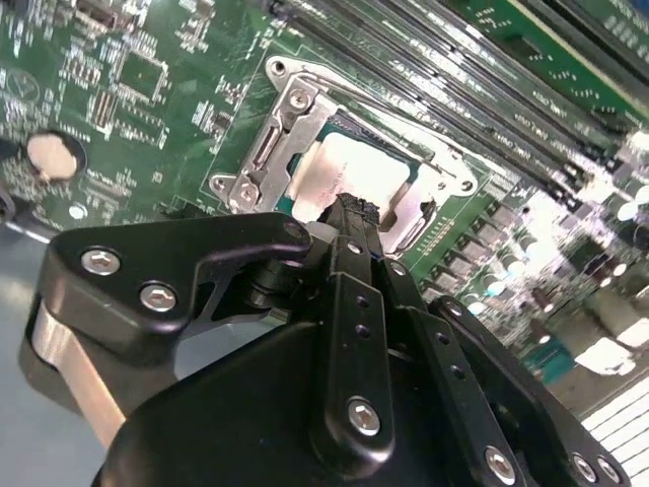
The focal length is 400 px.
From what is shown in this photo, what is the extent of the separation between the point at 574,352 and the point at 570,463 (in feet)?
0.462

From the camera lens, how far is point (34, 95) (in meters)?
0.161

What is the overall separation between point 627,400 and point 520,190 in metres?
0.114

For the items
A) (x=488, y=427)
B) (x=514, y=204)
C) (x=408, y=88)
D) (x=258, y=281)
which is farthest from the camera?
(x=514, y=204)

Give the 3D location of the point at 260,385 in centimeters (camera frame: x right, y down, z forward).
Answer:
(-1.0, 2.4, 6.7)

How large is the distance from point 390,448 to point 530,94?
14.9 cm

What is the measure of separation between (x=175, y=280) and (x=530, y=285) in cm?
18.9

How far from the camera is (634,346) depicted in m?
0.189

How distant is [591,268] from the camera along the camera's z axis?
188mm

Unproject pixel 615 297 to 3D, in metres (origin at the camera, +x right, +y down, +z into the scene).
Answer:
(0.144, 0.028, 0.196)

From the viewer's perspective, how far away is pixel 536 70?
0.483ft

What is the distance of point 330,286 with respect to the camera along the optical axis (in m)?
0.097

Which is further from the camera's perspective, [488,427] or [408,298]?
[408,298]

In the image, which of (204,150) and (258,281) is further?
(204,150)

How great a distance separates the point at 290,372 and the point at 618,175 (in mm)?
157

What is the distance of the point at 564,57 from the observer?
12.5 centimetres

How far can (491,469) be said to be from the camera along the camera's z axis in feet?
0.207

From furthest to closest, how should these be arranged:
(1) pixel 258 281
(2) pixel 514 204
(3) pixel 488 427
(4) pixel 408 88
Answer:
(2) pixel 514 204
(4) pixel 408 88
(1) pixel 258 281
(3) pixel 488 427

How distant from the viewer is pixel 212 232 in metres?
0.093

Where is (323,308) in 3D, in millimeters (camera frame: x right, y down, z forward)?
(0, 15, 91)

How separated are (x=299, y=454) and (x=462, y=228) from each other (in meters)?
0.153

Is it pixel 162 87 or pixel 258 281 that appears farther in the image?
pixel 162 87

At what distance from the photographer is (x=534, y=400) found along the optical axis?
0.091 meters
